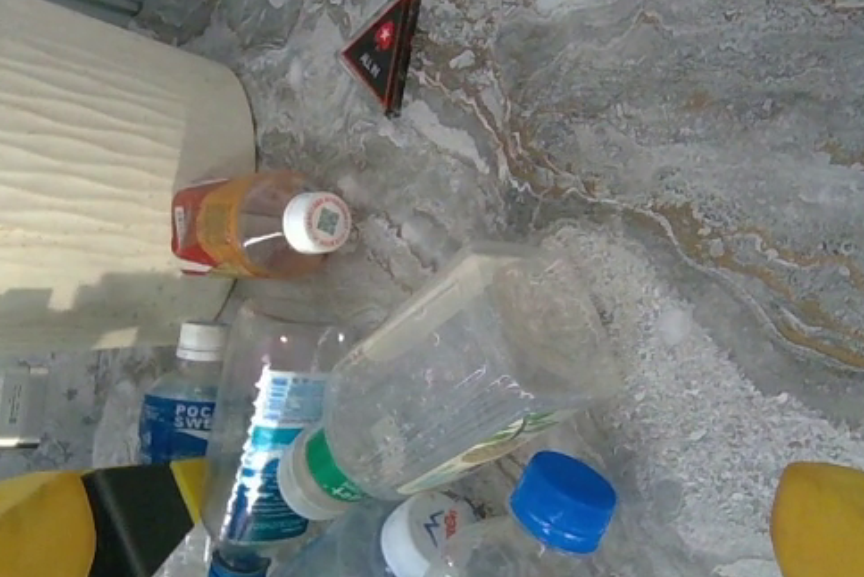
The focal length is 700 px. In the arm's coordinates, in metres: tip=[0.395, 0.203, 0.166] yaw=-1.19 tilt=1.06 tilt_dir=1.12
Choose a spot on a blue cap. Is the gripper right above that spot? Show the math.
Blue cap: pixel (563, 501)
Going straight down, the gripper lands at: (854, 455)
Offset right in the picture: about -0.071 m
Offset up in the picture: about -0.014 m
Picture right, in the arm's axes = (cos(yaw), sin(yaw)) = (cos(-1.19), sin(-1.19)) = (0.372, -0.928)
Picture up, in the arm's axes = (-sin(yaw), cos(yaw)) = (0.928, 0.372)
Move = offset right * picture right + offset up * picture up = -0.071 * (0.372, -0.928) + (-0.014) * (0.928, 0.372) = (-0.039, 0.061) m
Goal = tip + move = (0.395, 0.203) + (-0.039, 0.061) = (0.356, 0.264) m
Length of the move = sqrt((-0.039)^2 + 0.061^2) = 0.072 m
Lined up (within 0.02 m)? 0.072 >= 0.02, so no
